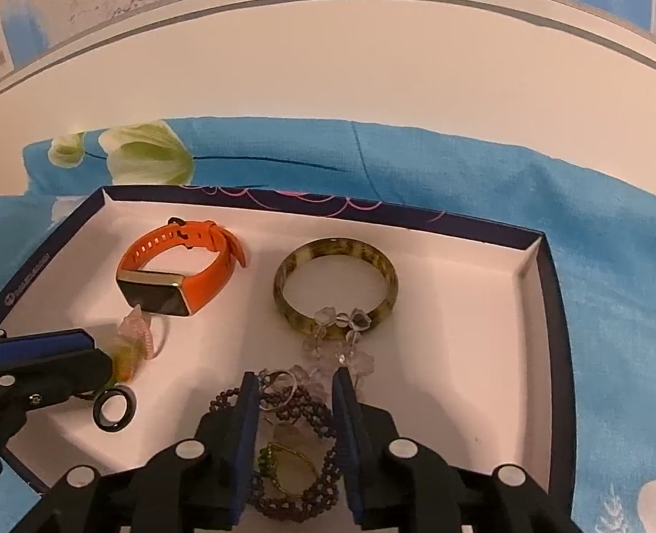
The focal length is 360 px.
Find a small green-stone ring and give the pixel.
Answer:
(283, 465)

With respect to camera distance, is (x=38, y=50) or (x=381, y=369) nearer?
(x=381, y=369)

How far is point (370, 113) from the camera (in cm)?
23.5

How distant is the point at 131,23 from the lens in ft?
0.736

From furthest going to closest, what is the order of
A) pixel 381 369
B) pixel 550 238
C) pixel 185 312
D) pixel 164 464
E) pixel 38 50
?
pixel 38 50, pixel 550 238, pixel 185 312, pixel 381 369, pixel 164 464

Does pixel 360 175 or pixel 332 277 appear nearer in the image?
pixel 332 277

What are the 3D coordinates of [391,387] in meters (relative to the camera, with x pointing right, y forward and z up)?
(0.027, 0.141, -0.049)

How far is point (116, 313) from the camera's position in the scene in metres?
0.176

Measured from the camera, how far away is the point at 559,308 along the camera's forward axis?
133mm

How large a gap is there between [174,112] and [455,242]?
10.07 inches

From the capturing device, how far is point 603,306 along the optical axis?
16.4cm

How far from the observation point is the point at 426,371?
146mm

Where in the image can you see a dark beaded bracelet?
(291, 505)

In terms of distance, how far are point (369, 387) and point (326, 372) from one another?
0.066ft

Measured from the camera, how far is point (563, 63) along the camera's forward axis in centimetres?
16.2

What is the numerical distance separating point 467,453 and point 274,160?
222 millimetres

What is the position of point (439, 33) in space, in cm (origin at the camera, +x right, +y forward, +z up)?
(7.1, 18.3, 14.4)

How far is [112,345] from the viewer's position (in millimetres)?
152

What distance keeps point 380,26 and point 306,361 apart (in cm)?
20.2
